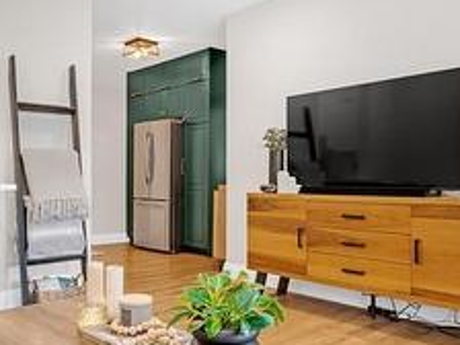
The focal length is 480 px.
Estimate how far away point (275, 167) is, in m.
3.621
